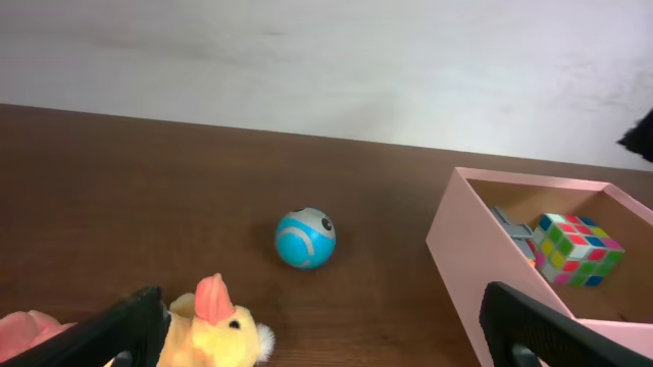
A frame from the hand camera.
Relative to the camera, pixel (365, 52) sits at a depth of 55.8 centimeters.
Relative to the camera, pixel (220, 135) sits at a depth of 56.9 centimeters.
Relative to the camera, pixel (578, 53) sits at a depth of 58.5 centimeters.
Relative to the camera, pixel (229, 190) sits at a depth of 43.0 centimeters.
Relative to the camera, pixel (429, 71) sits at a depth of 58.2 centimeters.
Relative to the camera, pixel (466, 324) sits at a depth of 29.3 centimeters.
Straight-line distance, pixel (229, 190) to pixel (429, 71): 39.9 centimeters.
